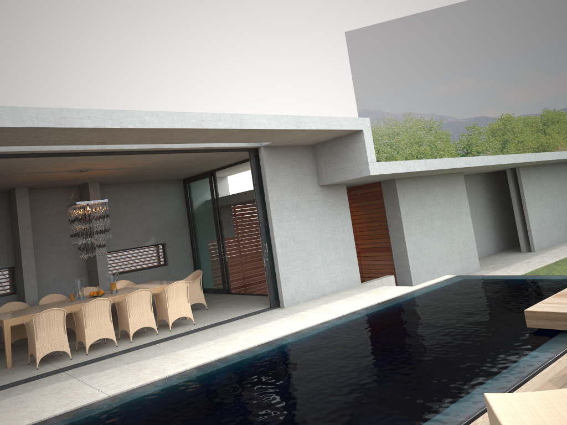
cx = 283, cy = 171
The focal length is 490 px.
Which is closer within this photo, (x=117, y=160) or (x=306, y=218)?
(x=117, y=160)

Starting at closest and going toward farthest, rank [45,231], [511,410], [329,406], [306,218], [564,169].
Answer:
[511,410]
[329,406]
[306,218]
[45,231]
[564,169]

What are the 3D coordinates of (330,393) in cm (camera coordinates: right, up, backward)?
(46, -219, -483)

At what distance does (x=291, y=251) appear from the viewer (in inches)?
394

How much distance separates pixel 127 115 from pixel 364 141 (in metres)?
4.85

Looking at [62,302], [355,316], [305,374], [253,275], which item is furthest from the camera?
[253,275]

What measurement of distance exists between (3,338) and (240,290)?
7139mm

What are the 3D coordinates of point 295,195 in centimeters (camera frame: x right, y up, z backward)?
(25, -50, -1033)

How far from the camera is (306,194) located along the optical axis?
10.5 metres

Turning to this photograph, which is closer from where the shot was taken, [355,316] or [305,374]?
[305,374]

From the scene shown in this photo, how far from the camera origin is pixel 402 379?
16.1 ft

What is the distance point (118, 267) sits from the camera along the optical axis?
12.7 meters

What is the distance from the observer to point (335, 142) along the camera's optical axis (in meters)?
10.3

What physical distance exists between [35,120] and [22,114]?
146 mm

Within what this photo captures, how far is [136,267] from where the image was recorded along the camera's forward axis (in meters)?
13.0

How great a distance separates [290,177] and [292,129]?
6.47 feet

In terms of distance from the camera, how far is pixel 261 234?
9853 millimetres

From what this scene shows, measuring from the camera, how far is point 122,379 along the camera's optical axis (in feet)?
20.7

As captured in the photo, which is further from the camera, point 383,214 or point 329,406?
point 383,214

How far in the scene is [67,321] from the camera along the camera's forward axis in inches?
385

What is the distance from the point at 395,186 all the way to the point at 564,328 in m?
7.11

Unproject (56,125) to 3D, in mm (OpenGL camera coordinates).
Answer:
(-2803, 564, -6049)

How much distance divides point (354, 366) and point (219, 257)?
7.70m
